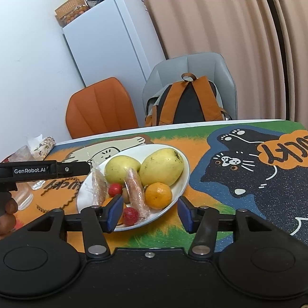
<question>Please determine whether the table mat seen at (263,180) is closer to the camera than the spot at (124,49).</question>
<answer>yes</answer>
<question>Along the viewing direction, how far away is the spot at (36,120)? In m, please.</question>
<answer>Looks like 0.889 m.</answer>
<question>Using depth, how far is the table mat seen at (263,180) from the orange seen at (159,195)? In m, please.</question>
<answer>Straight line: 0.172 m.</answer>
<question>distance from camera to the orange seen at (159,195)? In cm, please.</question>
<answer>Maybe 24.1 cm.</answer>
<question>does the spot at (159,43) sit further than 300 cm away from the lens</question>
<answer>no</answer>
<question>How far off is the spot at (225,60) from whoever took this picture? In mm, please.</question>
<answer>1186 mm.</answer>
